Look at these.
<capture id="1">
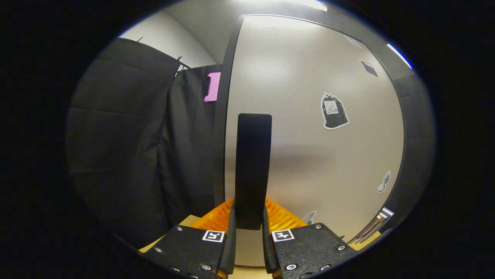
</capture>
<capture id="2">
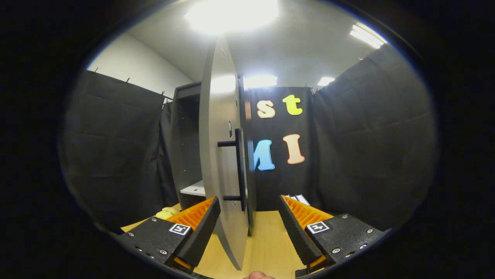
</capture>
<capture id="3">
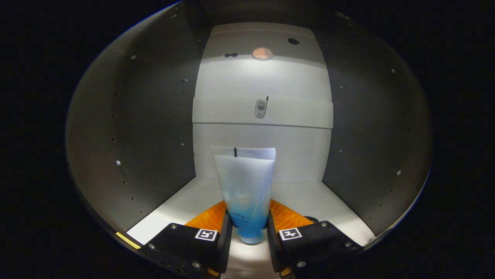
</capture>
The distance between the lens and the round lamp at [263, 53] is 9in.
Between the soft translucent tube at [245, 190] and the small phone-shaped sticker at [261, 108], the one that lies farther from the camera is the small phone-shaped sticker.
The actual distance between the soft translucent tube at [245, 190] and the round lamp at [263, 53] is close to 13in.
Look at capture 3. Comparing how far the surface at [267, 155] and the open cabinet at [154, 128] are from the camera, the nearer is the surface at [267, 155].
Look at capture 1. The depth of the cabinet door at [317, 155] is 6in.
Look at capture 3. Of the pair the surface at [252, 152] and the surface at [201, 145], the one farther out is the surface at [201, 145].
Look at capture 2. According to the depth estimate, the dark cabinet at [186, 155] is 26in from the camera.
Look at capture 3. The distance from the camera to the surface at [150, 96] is 5in.
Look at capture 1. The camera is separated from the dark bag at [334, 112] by 5in.
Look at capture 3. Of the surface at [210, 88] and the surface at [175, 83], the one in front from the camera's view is the surface at [175, 83].
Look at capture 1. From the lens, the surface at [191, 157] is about 34in away.
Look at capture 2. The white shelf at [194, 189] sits 23in from the camera.
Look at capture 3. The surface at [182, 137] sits 9in from the camera.
